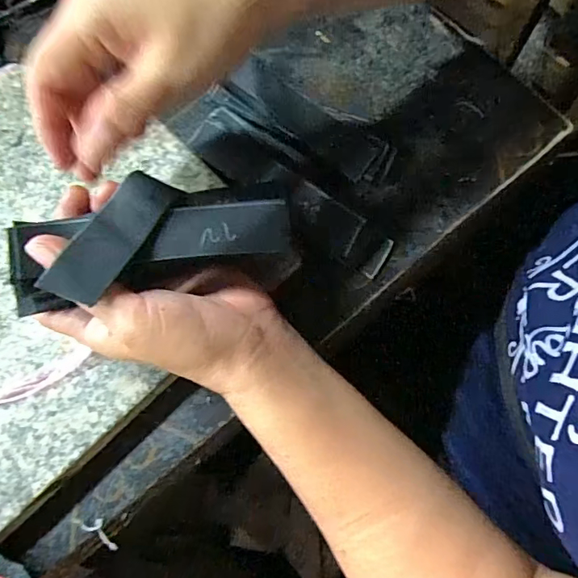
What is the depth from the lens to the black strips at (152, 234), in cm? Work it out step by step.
Edge pixels: (8, 252), (289, 220)
True size across the view ~ 13.7 cm
Size in the image = sqrt((289 - 8)**2 + (252 - 220)**2) = 283 px
Focal length ~ 480 px
Distance from the camera = focal length * true size / size in the image = 480 * 13.7 / 283 = 23.2 cm
